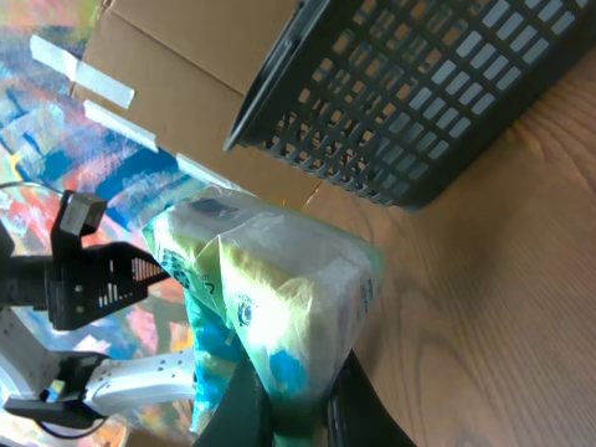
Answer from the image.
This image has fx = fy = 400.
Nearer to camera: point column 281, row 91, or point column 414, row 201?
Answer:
Going with point column 281, row 91.
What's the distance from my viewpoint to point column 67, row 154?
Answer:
Depth: 96.3 cm.
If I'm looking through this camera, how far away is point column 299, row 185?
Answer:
Estimated at 101.9 cm.
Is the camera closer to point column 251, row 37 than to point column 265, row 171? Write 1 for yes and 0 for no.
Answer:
1
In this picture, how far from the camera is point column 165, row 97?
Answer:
Somewhere near 89.7 cm.
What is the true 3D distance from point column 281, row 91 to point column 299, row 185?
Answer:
They're about 57.8 cm apart.
